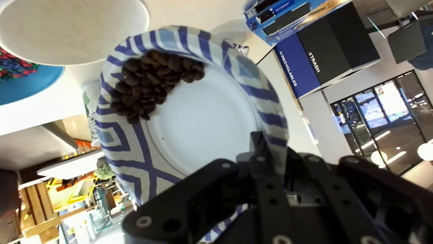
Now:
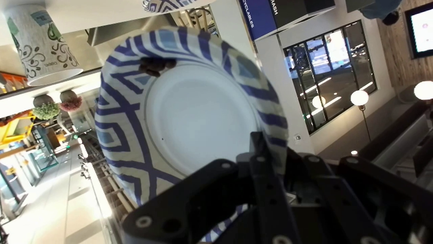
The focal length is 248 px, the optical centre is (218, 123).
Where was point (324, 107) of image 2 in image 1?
[386, 164]
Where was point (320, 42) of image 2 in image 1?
[371, 95]
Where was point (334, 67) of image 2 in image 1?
[391, 119]
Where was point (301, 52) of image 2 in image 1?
[351, 106]
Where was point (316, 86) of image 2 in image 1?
[373, 141]
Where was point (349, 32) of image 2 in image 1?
[403, 82]
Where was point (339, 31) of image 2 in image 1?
[391, 82]
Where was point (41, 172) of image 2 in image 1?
[97, 233]
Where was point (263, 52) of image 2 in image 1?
[308, 109]
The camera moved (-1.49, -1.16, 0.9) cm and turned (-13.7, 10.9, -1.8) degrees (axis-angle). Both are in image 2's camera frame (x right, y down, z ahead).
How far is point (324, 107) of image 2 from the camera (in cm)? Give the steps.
Match in image 1: (386, 164)
Lens distortion: small
Corrected for the turn = (386, 164) rotated by (13.7, -10.9, 1.8) degrees = (322, 107)
Parallax in x = 322 - 324 = -2 px, too small to triangulate
Estimated depth: about 436.3 cm
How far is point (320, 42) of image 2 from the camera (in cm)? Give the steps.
Match in image 1: (371, 95)
Lens distortion: small
Corrected for the turn = (371, 95) rotated by (13.7, -10.9, 1.8) degrees = (320, 42)
Parallax in x = 320 - 320 = 0 px, too small to triangulate
Estimated depth: about 408.1 cm
